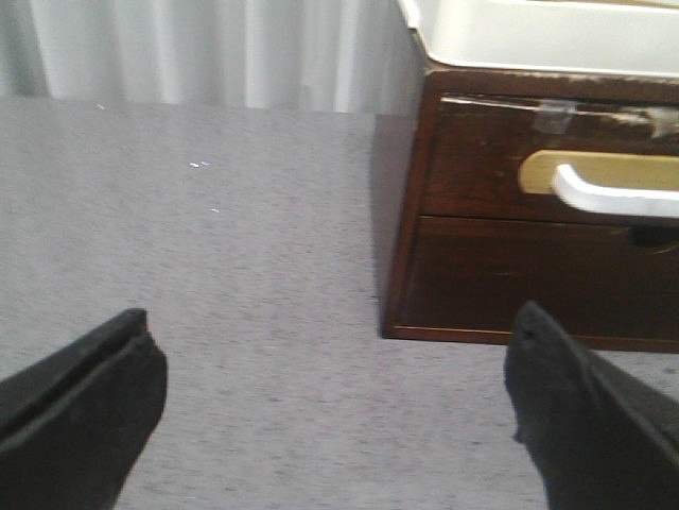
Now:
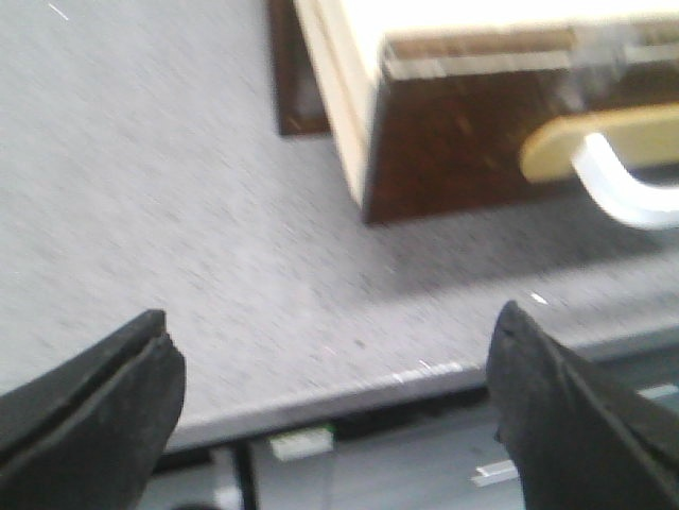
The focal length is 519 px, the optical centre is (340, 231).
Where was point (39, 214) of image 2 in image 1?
hidden
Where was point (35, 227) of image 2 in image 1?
hidden
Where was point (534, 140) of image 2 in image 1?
moved
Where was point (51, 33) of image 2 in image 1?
[199, 217]
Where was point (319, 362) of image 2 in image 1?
out of view
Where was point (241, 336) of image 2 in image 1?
out of view
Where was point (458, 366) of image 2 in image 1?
out of view
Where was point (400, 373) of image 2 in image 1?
out of view
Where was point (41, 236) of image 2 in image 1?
hidden
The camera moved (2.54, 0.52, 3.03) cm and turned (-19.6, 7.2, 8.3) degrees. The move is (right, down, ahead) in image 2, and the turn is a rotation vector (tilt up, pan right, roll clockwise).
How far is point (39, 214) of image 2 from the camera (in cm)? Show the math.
Match in image 1: hidden, so can't triangulate
Estimated depth ≈ 33.5 cm
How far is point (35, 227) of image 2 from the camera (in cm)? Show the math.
Match in image 1: hidden, so can't triangulate
Estimated depth ≈ 32.8 cm
